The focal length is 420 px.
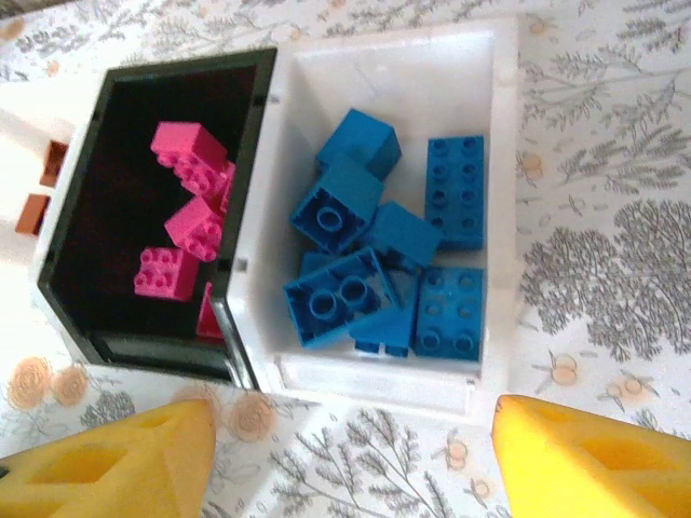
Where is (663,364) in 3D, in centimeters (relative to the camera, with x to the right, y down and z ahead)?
(15.1, 5.1, 20.0)

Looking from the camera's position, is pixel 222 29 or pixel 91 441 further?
pixel 222 29

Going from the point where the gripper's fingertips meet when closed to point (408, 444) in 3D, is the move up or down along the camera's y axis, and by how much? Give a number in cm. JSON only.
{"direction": "down", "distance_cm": 6.3}

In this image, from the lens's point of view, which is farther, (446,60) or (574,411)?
(446,60)

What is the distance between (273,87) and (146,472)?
196 millimetres

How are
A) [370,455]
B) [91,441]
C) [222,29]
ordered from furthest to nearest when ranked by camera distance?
[222,29] → [370,455] → [91,441]

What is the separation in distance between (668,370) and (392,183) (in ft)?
0.569

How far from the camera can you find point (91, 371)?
0.297 metres

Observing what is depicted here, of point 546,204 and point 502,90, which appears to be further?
point 546,204

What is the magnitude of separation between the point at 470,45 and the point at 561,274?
0.414 ft

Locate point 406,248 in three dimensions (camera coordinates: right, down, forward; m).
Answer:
(0.028, -0.005, 0.204)

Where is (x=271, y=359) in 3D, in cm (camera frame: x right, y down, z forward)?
(-3.8, 5.0, 20.7)

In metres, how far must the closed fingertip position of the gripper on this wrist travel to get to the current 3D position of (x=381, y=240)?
0.119

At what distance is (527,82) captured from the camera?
263 mm

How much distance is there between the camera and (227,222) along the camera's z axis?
20.2 cm

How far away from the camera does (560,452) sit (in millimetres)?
66

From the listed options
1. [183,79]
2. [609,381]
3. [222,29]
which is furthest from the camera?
[222,29]

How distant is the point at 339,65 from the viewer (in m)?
0.219

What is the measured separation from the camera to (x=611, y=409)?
201 millimetres

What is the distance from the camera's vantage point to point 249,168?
208 millimetres

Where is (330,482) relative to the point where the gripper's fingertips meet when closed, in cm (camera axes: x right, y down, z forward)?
(-1.1, 8.7, 13.6)

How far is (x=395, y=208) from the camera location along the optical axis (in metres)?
0.203

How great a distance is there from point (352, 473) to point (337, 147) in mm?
182

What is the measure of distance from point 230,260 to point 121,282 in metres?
0.119

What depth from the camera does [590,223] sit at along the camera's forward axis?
228 mm

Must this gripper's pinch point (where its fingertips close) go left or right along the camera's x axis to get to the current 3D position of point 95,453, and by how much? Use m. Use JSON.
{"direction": "left", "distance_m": 0.044}

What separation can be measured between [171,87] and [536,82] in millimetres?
226
